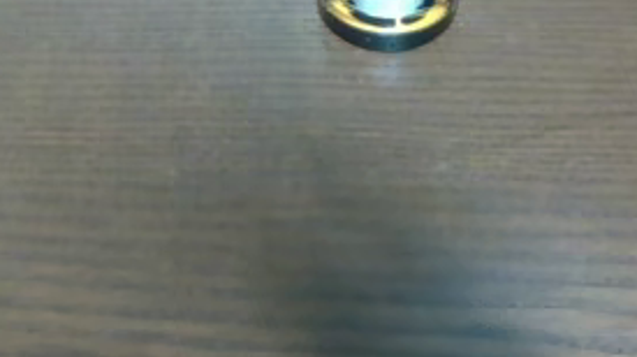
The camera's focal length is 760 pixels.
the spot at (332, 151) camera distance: 22.4 centimetres
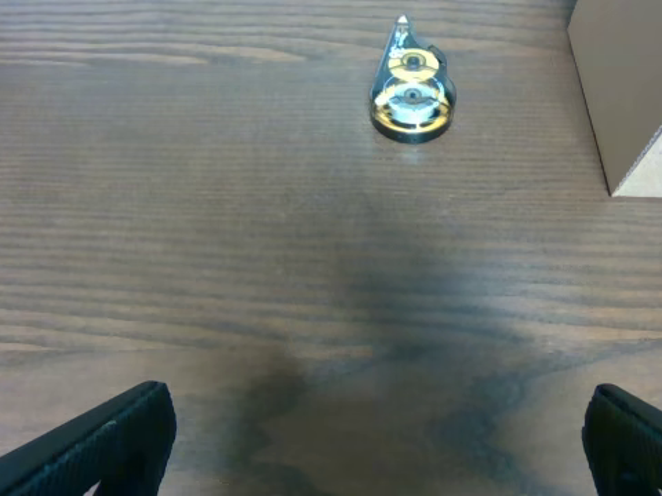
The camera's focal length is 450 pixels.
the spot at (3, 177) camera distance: 25.5 centimetres
